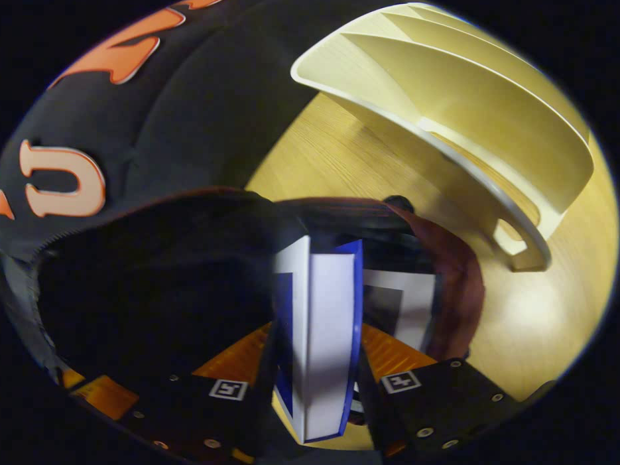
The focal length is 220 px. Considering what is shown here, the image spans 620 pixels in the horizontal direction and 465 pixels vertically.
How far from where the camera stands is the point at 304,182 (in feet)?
1.246

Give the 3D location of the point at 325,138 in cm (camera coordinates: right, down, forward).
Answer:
(3.1, -20.3, 36.9)

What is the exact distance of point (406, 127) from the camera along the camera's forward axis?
0.300 ft

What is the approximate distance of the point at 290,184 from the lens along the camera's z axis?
0.410m

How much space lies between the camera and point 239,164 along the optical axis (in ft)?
1.586

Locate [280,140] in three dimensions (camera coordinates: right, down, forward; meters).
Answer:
(-0.072, -0.260, 0.485)

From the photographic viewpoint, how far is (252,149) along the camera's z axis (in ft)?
1.530

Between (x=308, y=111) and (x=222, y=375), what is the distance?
544mm

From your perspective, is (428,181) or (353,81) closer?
(353,81)

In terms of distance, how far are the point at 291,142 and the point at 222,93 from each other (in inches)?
8.03

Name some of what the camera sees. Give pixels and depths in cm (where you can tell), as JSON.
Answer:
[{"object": "bag", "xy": [159, 272]}, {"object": "blue-covered book", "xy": [325, 306], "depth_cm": 10.1}]

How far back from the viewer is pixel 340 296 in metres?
0.104

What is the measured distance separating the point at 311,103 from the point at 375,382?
1.857ft

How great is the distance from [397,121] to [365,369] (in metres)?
0.145

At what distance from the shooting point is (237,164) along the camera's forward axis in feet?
1.573

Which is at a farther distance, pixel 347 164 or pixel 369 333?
pixel 347 164

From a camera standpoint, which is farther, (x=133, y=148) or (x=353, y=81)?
(x=133, y=148)

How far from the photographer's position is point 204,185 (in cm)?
46.9
